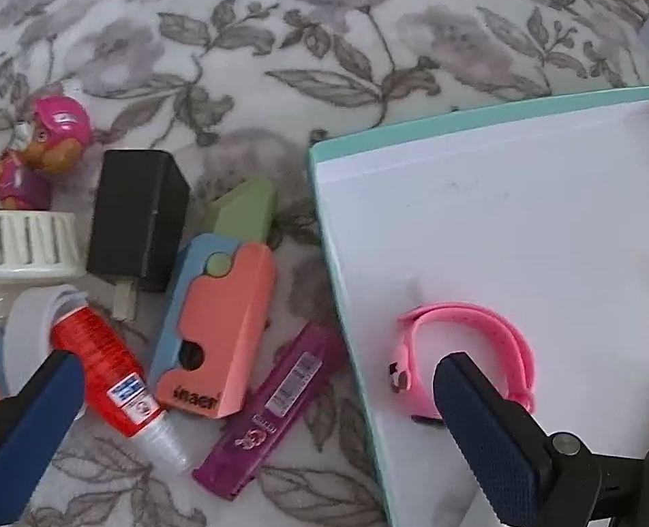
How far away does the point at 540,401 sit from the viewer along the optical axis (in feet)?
0.549

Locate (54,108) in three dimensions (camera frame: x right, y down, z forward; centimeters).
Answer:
(-13.0, -7.5, 16.3)

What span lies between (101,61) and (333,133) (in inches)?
6.08

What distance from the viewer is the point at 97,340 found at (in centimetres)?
14.2

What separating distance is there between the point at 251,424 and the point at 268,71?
0.586ft

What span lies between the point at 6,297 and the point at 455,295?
217mm

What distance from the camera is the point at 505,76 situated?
22.2 cm

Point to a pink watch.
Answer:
(474, 350)

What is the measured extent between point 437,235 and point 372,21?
14.4cm

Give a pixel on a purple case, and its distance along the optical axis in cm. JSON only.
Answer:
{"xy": [273, 408], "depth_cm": 15.4}

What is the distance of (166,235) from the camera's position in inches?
6.26

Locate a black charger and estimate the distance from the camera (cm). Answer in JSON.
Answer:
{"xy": [140, 221], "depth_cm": 14.5}

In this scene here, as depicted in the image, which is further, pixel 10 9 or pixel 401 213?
pixel 10 9

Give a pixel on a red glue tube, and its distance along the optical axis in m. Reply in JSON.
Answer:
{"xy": [112, 364], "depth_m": 0.142}

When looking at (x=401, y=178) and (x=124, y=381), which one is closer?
(x=124, y=381)

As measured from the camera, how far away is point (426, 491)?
0.508ft

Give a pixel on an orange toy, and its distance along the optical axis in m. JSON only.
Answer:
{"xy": [221, 337], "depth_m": 0.152}

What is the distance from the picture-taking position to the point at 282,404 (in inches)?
6.10

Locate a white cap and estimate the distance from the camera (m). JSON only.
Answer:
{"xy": [24, 245], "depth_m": 0.138}

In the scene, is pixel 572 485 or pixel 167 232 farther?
pixel 167 232

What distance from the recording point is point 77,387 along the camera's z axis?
9.5 centimetres

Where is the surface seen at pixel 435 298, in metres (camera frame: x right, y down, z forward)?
(0.049, 0.015, 0.178)

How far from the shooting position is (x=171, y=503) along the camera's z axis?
0.149 m
